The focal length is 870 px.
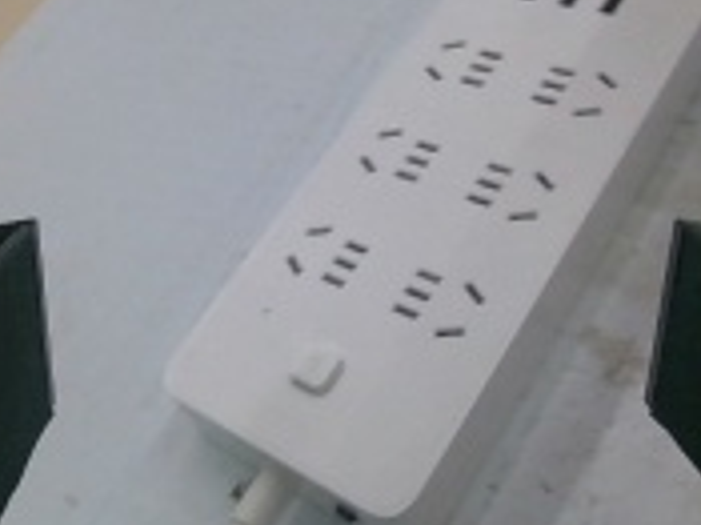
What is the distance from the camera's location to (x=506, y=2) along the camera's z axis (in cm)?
30.7

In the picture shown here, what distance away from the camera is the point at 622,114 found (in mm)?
267

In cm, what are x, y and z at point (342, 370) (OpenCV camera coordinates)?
(-0.3, 3.0, 24.0)

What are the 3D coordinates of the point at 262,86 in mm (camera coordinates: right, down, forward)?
(-37, -73, 360)

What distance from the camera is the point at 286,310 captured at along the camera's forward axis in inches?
10.05

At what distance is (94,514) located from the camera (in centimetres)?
26.6

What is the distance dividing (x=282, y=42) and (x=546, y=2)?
0.119m

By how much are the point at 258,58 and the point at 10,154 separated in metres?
0.120

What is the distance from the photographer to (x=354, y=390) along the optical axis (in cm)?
23.5

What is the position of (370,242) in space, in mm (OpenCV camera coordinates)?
(5, -6, 263)

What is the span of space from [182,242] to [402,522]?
0.148 metres

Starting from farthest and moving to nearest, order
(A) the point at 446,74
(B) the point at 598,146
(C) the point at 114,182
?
(C) the point at 114,182, (A) the point at 446,74, (B) the point at 598,146

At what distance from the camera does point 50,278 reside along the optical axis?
329mm

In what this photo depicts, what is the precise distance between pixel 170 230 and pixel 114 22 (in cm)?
14.4

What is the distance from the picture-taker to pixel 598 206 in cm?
25.7

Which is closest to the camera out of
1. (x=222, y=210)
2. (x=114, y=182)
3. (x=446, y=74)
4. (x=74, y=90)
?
(x=446, y=74)

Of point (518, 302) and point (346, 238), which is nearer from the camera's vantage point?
point (518, 302)

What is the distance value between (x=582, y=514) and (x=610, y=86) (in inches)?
5.04

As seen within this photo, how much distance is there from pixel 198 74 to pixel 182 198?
70 mm

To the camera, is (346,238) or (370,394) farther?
(346,238)

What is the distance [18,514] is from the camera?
27.3 centimetres

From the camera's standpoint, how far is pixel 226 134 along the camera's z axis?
349 mm

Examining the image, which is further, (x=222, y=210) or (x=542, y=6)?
(x=222, y=210)
